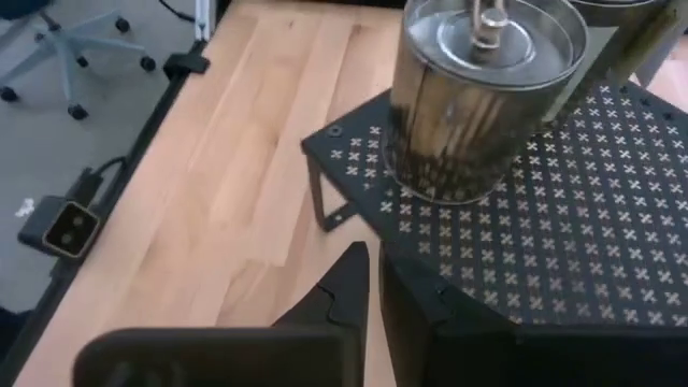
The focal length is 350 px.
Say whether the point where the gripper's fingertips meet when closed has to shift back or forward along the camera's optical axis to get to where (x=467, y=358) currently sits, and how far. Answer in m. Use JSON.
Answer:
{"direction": "back", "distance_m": 0.058}

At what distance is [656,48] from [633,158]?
7.2 centimetres

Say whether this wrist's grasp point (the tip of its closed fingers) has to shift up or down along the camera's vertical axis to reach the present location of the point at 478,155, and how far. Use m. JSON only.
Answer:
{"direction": "up", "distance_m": 0.038}

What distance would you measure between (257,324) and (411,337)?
0.257 m

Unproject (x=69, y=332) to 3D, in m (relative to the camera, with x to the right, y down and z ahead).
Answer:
(-0.243, 0.122, 0.309)

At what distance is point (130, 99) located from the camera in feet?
5.223

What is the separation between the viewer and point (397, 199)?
0.679 ft

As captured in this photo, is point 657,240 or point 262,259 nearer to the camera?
point 657,240

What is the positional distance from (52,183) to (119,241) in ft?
4.571

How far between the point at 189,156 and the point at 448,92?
33.7 cm

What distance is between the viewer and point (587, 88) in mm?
199

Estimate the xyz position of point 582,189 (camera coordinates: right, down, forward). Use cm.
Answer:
(14.5, -0.4, 20.8)

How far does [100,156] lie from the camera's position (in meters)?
1.438

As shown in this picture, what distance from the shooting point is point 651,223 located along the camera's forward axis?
197 millimetres

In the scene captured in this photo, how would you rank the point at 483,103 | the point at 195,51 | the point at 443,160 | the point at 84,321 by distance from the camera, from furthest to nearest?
1. the point at 195,51
2. the point at 84,321
3. the point at 443,160
4. the point at 483,103

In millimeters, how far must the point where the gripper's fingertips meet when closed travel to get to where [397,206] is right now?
99

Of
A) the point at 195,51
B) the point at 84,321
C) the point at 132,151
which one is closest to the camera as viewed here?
the point at 84,321

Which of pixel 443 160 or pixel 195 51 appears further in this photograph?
pixel 195 51

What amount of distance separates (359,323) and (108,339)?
0.124 feet

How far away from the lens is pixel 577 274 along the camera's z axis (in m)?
0.182

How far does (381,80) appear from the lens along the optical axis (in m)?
0.446

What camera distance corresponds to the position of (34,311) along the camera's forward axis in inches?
12.57

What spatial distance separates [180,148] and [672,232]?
434 millimetres

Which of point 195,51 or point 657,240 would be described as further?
point 195,51

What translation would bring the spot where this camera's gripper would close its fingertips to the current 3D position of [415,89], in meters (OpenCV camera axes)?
(0.022, -0.065, 0.042)

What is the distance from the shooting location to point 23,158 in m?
1.443

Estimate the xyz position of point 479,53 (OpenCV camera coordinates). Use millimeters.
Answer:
(58, -60, 146)
